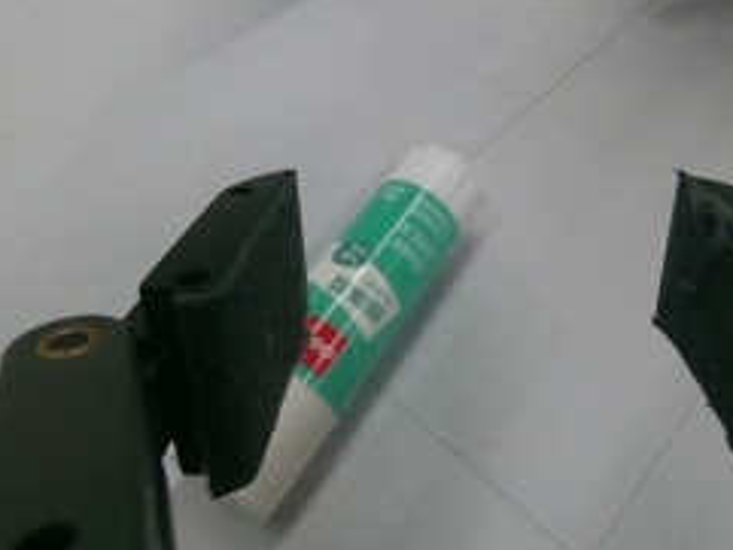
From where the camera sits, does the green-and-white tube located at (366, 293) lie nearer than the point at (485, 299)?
yes
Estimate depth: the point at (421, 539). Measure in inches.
That's 5.6 inches.
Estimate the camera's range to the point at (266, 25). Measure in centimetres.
Roughly 22.6 centimetres.
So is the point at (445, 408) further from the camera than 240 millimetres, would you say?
no
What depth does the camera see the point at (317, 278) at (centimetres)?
Roughly 14.9 centimetres.
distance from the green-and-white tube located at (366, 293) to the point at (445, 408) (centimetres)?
Just about 3.6 centimetres.
